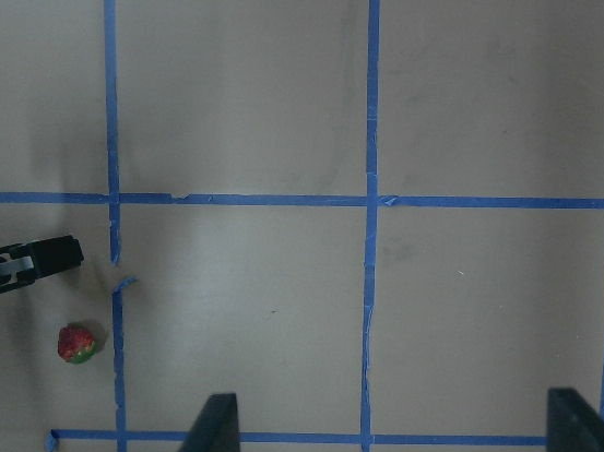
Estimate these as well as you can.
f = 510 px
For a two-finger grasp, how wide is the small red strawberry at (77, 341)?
0.033 metres
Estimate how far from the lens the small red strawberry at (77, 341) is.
0.474 metres
